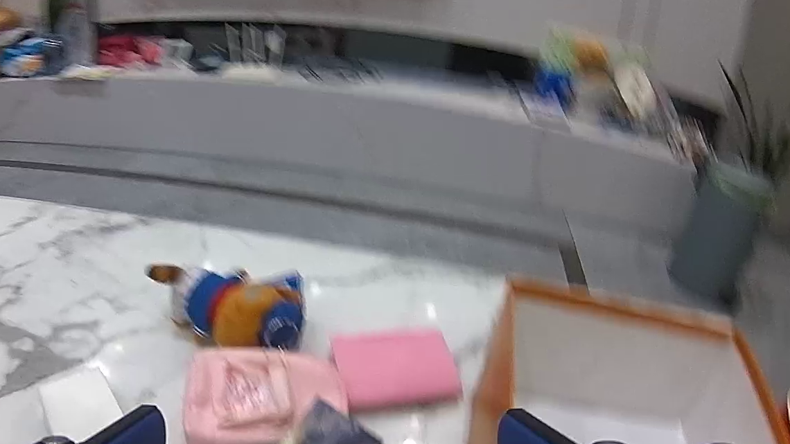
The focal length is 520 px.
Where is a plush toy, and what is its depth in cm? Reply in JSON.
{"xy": [232, 310], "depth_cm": 43.5}
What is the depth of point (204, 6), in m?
1.771
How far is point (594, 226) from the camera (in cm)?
161.3
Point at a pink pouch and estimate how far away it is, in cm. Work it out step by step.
Pixel: (386, 370)
Edge pixels: (340, 374), (454, 361)
Apparent span = sqrt((454 - 340)^2 + (374 - 361)^2) = 115 px
Actual span ≈ 9.9 cm
Depth = focal length * actual span / apparent span = 520 * 9.9 / 115 = 44.8 cm
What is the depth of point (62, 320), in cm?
47.6
